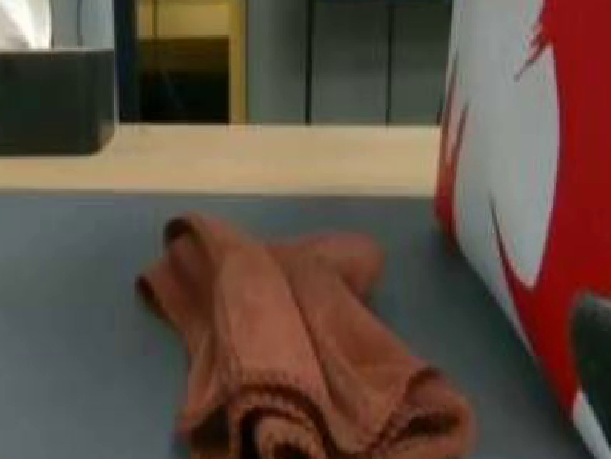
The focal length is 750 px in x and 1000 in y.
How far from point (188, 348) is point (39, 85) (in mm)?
432

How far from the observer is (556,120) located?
1.112 ft

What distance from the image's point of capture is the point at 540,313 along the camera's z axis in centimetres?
35.6

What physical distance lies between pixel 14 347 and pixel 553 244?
0.847ft

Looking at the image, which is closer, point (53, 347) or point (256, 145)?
point (53, 347)

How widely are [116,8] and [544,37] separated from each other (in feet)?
3.81

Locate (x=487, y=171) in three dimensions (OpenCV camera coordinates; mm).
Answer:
(94, -22, 422)

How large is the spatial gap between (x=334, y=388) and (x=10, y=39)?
0.58 metres

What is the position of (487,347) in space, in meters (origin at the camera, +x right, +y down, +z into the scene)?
(0.086, 0.044, 0.382)

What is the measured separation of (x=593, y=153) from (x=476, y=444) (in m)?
0.10

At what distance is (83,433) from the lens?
11.89 inches

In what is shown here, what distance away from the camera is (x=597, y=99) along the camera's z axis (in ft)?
1.00

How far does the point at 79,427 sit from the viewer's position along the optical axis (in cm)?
30.6

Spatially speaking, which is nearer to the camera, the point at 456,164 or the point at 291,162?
the point at 456,164

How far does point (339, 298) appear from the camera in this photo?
33.1cm

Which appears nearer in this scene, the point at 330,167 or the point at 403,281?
the point at 403,281

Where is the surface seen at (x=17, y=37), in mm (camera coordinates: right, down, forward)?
(-295, -148, 741)

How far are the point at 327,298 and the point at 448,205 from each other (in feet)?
0.66

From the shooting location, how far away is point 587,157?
313 millimetres

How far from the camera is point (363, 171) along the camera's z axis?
673mm

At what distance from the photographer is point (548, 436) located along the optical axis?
0.32 m
